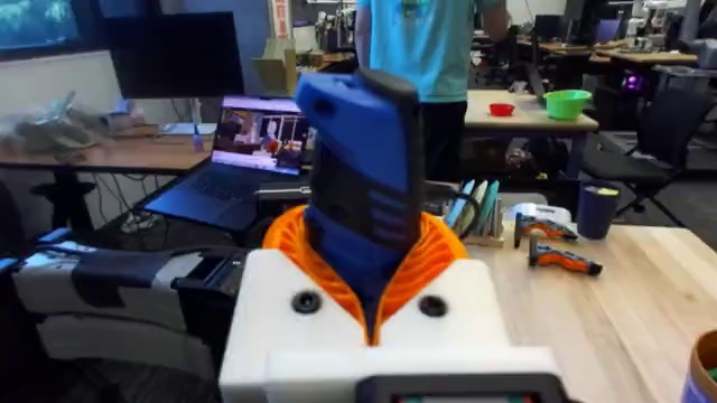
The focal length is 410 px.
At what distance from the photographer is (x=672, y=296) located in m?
0.66

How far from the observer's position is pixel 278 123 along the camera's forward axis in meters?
1.07

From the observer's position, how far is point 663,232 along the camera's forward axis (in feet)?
2.78

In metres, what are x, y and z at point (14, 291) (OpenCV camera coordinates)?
(-0.341, 0.094, 0.399)

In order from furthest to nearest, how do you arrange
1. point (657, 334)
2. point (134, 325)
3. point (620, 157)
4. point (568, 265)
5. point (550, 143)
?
point (550, 143) → point (620, 157) → point (568, 265) → point (657, 334) → point (134, 325)

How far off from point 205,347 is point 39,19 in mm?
2373

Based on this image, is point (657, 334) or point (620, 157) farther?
point (620, 157)

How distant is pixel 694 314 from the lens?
2.027 ft

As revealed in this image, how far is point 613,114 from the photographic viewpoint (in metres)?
4.80

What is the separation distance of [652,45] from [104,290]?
19.342 feet

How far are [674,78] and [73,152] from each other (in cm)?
452.8

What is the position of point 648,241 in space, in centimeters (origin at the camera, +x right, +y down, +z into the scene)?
(56.7, 9.1, 81.4)

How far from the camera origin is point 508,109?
8.068 feet

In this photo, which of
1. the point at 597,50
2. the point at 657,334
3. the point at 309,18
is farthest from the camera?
the point at 597,50

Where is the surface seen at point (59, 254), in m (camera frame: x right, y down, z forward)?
(-0.303, 0.059, 0.408)

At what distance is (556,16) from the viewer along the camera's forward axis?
19.767 feet

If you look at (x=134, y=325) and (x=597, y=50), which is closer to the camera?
(x=134, y=325)

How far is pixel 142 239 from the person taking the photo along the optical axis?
2356 mm

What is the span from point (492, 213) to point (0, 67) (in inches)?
81.19

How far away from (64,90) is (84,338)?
207.5 centimetres

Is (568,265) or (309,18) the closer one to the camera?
(568,265)

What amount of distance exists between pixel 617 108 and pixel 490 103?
9.553ft

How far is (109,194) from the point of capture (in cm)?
239.5
